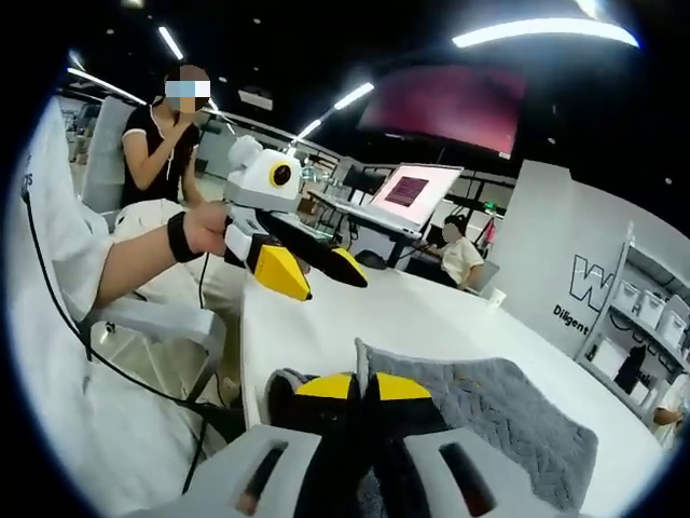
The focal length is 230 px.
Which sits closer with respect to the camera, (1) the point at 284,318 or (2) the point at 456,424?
(2) the point at 456,424

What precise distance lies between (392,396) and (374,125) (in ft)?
2.897

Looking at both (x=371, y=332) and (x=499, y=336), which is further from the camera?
(x=499, y=336)

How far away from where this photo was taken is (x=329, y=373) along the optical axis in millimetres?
186

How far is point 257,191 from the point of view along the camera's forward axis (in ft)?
0.688

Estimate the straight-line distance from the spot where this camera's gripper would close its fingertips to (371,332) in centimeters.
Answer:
16.8

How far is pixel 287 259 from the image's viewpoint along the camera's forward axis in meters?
0.148

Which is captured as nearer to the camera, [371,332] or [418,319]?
[371,332]

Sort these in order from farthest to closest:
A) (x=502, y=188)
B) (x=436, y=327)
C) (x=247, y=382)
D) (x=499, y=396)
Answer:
(x=502, y=188) > (x=436, y=327) > (x=499, y=396) > (x=247, y=382)

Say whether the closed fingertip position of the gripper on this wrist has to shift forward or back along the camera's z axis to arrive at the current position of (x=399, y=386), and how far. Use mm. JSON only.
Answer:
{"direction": "back", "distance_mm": 38}

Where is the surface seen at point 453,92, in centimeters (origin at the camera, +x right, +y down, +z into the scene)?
(31.8, -58.2, 52.9)

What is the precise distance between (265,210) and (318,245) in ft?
0.245

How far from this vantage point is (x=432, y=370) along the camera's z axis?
0.228 m

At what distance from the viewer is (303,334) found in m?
0.230

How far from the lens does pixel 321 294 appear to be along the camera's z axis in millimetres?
352

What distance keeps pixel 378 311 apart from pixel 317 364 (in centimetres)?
20.4

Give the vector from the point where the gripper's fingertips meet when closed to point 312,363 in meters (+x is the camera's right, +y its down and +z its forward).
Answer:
(-0.051, 0.029, 0.062)

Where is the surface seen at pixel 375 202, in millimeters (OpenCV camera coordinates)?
(74, -259, 853)

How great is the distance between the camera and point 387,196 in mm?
801

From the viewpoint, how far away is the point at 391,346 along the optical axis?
0.279m

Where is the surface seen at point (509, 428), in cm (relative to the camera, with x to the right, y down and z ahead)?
(16.7, 17.4, 16.0)

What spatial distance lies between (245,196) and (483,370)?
0.365 metres

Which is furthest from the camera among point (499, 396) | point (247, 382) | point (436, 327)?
point (436, 327)

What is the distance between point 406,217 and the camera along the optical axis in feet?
2.176

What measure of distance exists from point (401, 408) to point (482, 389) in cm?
22.4

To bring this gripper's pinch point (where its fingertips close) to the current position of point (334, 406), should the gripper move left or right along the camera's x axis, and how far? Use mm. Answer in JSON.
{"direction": "left", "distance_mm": 20}

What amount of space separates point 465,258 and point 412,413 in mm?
2175
